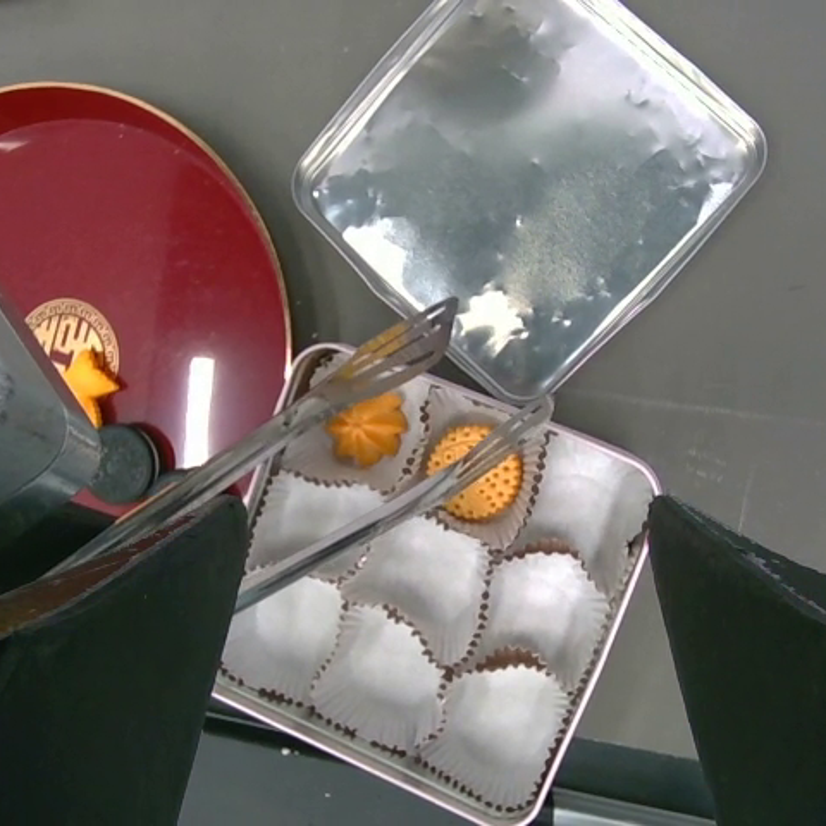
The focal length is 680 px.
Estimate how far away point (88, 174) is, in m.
0.389
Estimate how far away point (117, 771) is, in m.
0.092
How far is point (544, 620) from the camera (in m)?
0.335
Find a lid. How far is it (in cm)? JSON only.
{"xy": [534, 162], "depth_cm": 35.0}
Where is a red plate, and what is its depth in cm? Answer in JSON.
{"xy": [121, 236], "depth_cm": 38.7}
